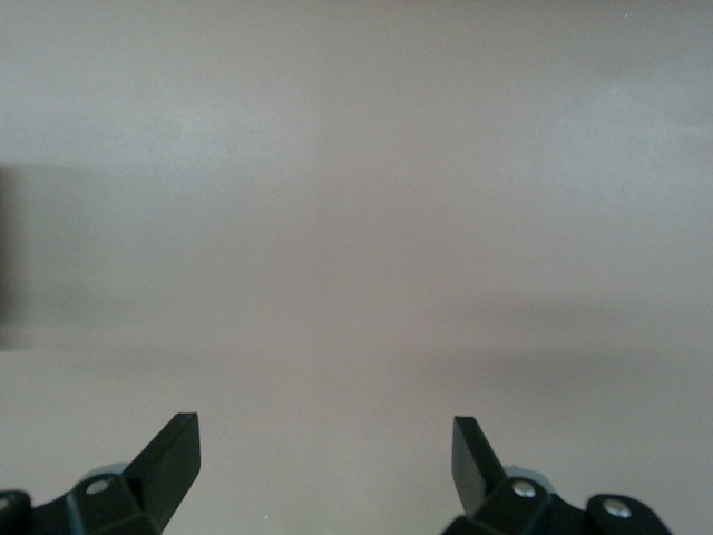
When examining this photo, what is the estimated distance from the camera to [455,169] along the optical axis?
0.541 meters

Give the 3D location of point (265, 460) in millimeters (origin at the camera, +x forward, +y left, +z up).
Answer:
(610, 133, -272)

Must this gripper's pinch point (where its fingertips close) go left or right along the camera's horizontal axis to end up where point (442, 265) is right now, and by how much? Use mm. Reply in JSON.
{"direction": "right", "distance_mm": 119}

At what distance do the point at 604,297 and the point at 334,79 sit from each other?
0.443 m

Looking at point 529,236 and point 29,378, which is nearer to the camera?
point 529,236

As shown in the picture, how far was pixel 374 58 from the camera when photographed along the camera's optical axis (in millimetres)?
524

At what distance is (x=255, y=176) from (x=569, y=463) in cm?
57.8

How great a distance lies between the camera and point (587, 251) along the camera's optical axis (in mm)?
552

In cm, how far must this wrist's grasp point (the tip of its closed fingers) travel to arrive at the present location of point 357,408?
45.0

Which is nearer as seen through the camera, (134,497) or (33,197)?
(134,497)

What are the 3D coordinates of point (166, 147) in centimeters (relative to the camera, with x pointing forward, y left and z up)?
(54.7, 24.6, 15.5)

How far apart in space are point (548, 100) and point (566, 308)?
26.4 cm

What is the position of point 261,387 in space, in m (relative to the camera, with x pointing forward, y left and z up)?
(0.593, 0.135, -0.163)

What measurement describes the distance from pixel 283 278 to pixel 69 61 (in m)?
0.380

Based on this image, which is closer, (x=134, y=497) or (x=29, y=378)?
(x=134, y=497)

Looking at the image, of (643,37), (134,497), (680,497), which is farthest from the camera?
(680,497)

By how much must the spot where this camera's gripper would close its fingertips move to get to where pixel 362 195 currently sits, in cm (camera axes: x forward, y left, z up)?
(38.6, -1.5, 15.3)

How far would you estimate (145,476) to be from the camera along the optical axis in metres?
0.114

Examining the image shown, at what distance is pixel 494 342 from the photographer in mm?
574

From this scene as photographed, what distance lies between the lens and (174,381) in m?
0.596

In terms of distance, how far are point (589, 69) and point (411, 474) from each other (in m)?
0.577

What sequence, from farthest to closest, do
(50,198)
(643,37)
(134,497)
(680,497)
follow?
(680,497), (50,198), (643,37), (134,497)

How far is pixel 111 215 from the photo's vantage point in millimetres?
563

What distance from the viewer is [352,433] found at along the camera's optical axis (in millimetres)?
600

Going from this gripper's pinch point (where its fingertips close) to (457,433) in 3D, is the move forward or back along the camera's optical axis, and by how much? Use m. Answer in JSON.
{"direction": "back", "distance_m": 0.024}

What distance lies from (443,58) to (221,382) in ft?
1.681

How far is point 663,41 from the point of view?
511 millimetres
